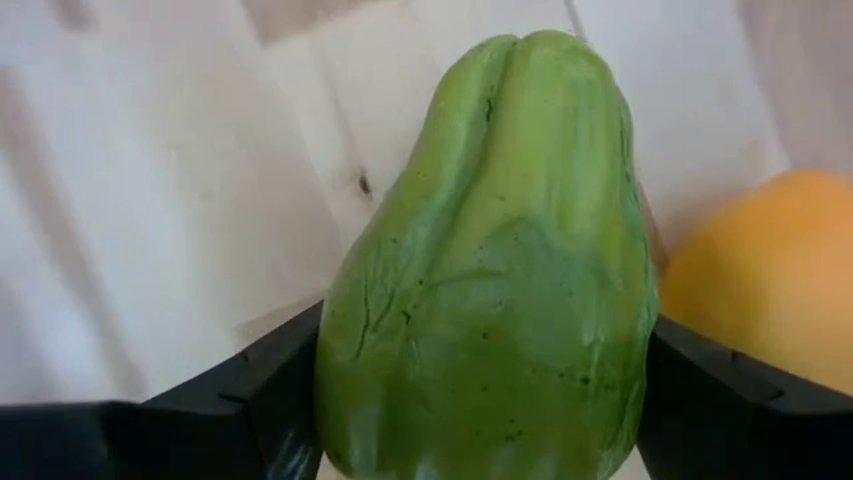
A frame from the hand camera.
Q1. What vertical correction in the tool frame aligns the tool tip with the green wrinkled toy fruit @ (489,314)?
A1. In the wrist view, the vertical jog that puts the tool tip in line with the green wrinkled toy fruit is 0.8 inches up.

